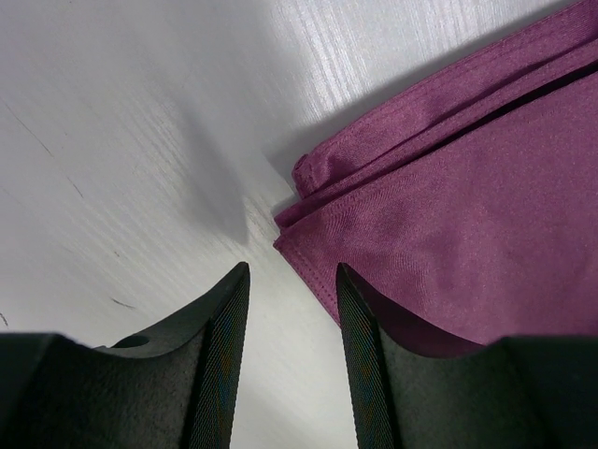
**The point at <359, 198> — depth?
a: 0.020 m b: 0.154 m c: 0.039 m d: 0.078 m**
b

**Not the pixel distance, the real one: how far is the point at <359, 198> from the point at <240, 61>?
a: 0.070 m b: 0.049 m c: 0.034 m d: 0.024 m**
a

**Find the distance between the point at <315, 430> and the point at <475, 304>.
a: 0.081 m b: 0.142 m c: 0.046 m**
b

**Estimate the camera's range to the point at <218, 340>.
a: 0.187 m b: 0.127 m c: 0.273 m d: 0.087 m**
d

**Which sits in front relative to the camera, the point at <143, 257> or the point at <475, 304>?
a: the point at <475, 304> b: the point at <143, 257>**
b

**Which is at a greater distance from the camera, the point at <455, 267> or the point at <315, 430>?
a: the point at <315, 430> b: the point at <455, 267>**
a

